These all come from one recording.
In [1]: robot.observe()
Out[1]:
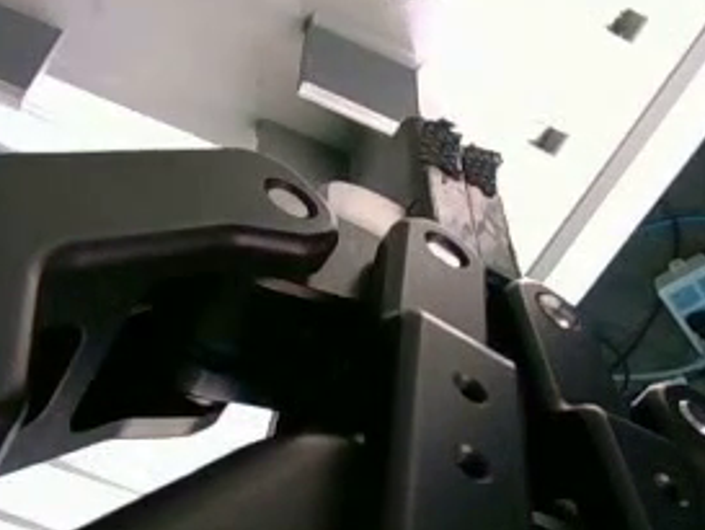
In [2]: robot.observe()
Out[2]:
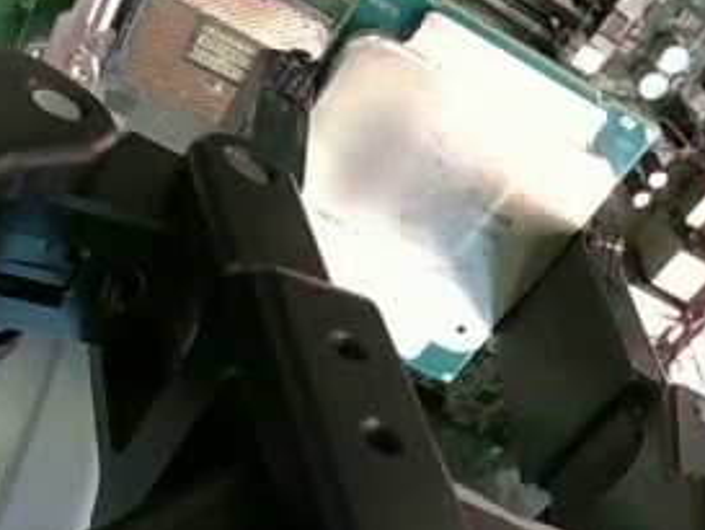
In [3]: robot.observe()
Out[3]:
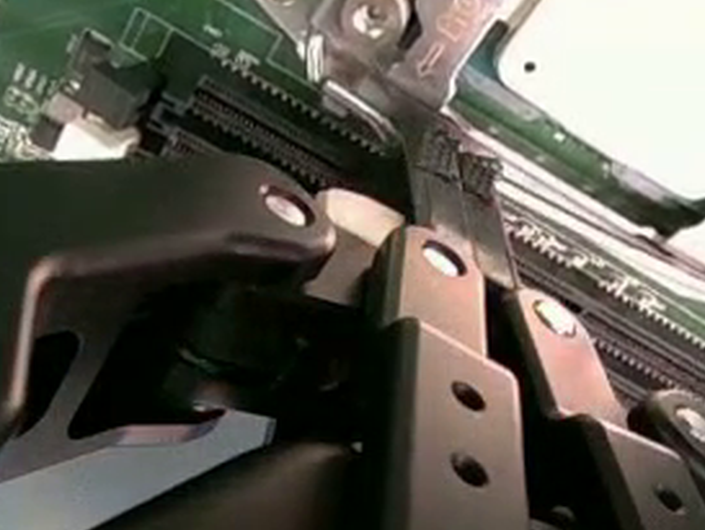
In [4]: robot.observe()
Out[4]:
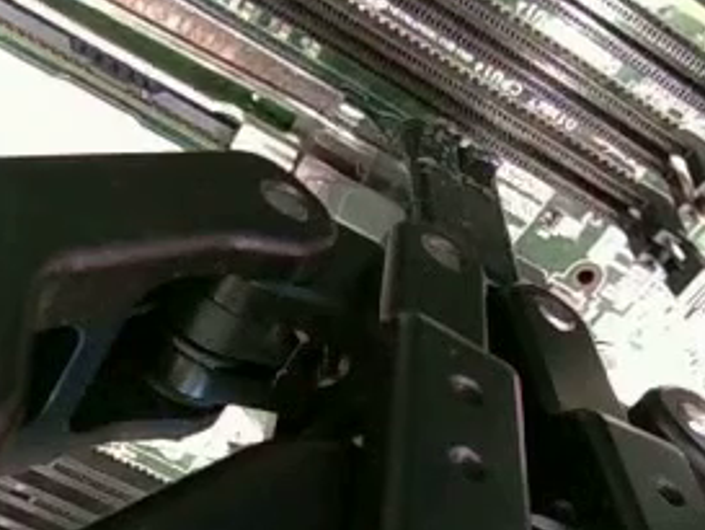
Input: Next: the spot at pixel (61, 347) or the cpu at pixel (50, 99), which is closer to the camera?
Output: The spot at pixel (61, 347).
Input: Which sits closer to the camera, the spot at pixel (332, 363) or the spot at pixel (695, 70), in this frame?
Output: The spot at pixel (332, 363).
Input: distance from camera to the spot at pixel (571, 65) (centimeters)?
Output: 15 cm.
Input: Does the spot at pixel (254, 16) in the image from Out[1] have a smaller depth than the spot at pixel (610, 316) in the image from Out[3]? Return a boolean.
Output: False
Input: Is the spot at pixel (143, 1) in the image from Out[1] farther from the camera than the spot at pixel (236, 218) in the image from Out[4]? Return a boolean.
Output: True
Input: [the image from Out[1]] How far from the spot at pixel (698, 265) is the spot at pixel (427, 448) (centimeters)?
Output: 129 cm.
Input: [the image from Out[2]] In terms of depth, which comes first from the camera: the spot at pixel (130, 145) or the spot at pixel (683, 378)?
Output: The spot at pixel (130, 145).
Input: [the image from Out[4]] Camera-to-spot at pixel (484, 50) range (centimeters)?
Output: 15 cm.
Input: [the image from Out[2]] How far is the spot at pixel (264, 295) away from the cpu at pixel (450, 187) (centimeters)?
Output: 6 cm.
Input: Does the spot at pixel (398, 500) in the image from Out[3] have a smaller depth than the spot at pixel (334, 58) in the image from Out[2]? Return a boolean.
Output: True
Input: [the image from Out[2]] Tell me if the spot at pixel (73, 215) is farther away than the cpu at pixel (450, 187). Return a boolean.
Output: False
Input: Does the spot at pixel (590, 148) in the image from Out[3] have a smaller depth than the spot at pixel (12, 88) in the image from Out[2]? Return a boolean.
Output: False
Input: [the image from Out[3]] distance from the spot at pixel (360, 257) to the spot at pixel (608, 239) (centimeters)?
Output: 5 cm.
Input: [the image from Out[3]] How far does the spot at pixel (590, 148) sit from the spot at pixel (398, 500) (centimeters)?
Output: 9 cm.
